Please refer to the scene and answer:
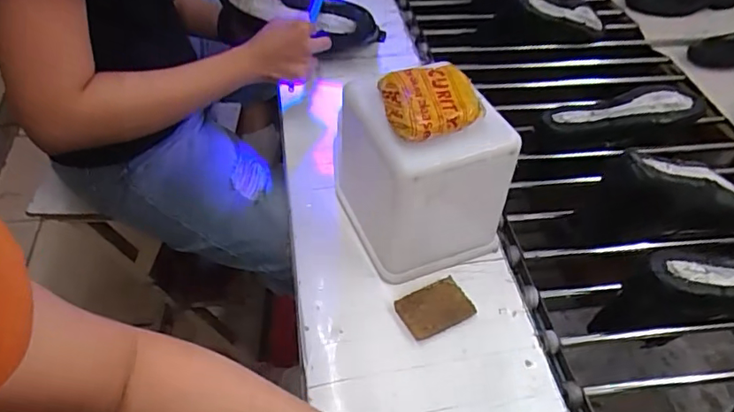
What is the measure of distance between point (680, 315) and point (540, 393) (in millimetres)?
197

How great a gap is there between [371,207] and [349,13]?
1.190 feet

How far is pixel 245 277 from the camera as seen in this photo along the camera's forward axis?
3.675 feet

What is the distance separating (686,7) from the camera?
1.13 m

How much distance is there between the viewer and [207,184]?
0.79 meters

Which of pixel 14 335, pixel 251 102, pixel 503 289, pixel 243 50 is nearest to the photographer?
pixel 14 335

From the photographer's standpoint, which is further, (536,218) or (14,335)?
(536,218)

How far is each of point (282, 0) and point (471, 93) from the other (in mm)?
439

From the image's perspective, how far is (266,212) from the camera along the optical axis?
0.77 meters

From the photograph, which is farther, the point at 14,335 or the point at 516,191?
the point at 516,191

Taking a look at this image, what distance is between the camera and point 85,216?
87.7 centimetres

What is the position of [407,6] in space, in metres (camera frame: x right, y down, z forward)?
(0.084, -0.414, 1.129)

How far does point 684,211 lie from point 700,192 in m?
0.03

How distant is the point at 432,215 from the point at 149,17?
0.43m

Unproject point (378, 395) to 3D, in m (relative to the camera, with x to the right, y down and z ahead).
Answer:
(0.011, 0.173, 0.496)

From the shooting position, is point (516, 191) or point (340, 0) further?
point (340, 0)

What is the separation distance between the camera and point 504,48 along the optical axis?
1004 millimetres

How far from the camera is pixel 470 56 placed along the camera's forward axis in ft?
3.31

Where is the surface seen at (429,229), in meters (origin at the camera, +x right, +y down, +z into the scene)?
(0.063, 0.024, 0.546)

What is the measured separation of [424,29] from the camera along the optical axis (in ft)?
3.47

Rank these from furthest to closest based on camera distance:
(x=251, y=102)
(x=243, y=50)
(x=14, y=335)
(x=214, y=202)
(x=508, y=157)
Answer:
(x=251, y=102)
(x=214, y=202)
(x=243, y=50)
(x=508, y=157)
(x=14, y=335)

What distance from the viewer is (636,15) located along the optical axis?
1.17m

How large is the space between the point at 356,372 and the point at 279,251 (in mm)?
298
